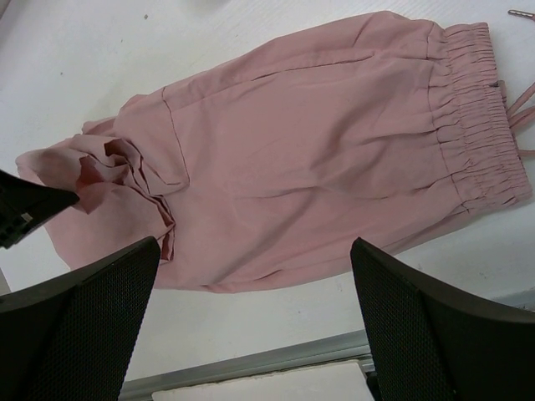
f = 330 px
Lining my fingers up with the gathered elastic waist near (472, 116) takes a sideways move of 16.8 cm to the right.
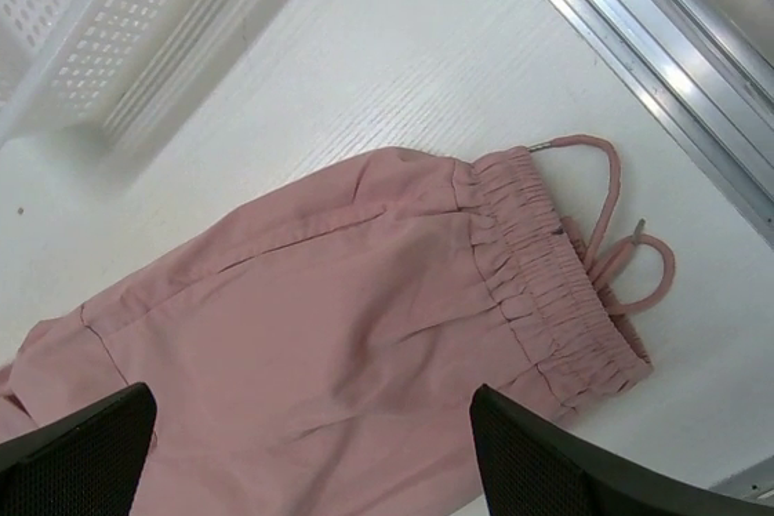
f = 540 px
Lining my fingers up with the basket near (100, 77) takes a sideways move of 15.9 cm to the left.
